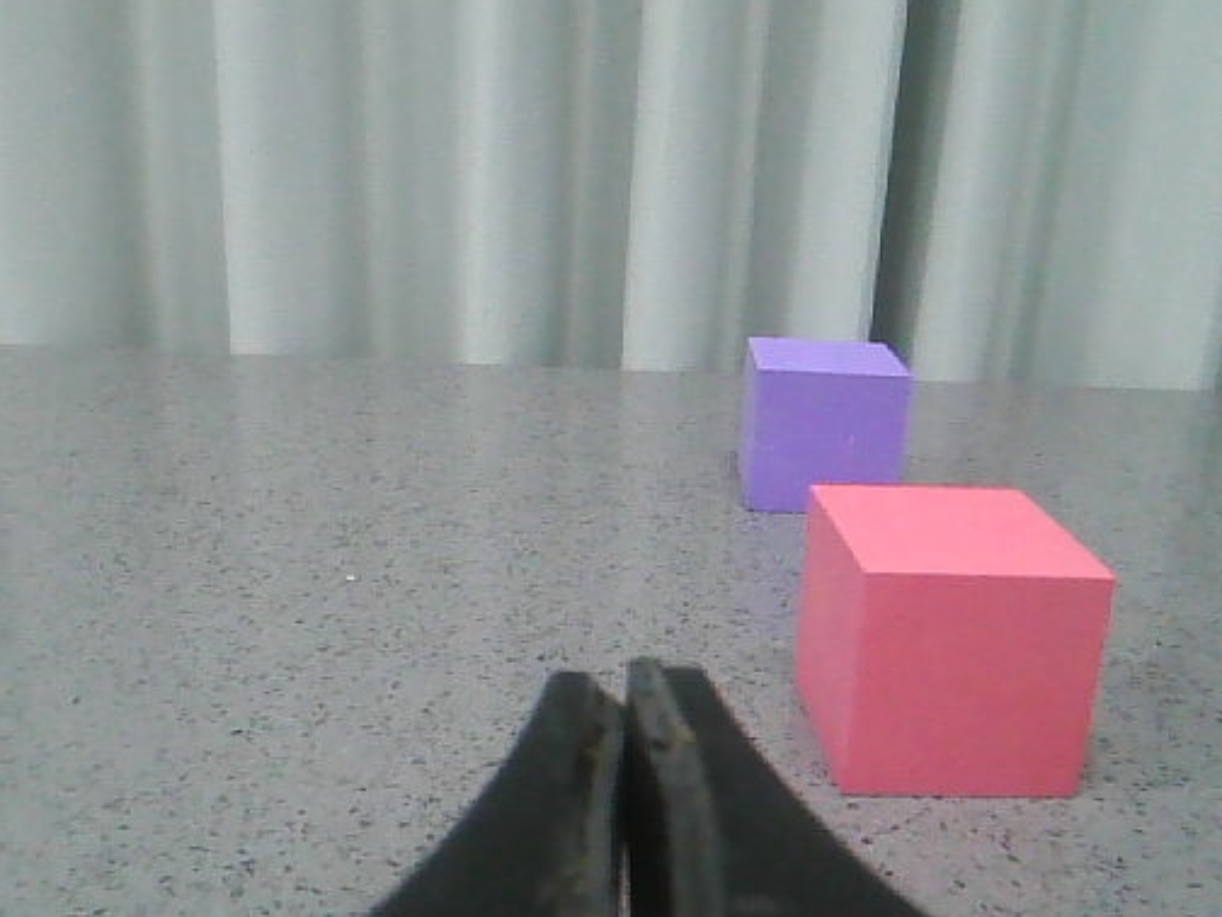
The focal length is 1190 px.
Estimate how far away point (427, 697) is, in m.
0.334
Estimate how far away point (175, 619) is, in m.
0.373
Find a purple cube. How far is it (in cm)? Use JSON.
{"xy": [825, 403], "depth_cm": 47.3}
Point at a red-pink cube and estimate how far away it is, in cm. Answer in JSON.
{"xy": [954, 610], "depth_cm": 28.2}
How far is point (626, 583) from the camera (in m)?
0.414
